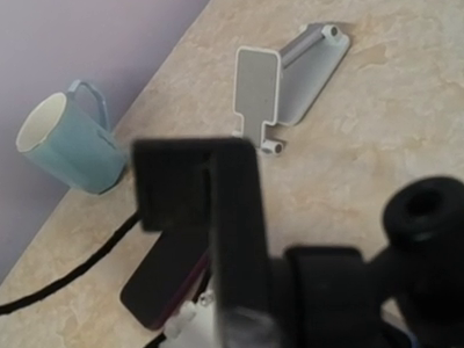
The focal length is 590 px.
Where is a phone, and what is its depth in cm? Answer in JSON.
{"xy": [159, 285], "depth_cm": 52.6}
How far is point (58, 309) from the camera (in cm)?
61.7
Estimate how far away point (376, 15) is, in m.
0.567
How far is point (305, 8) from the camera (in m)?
0.653
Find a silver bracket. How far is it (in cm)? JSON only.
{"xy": [265, 80], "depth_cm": 53.7}
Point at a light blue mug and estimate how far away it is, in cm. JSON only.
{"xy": [74, 146], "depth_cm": 63.7}
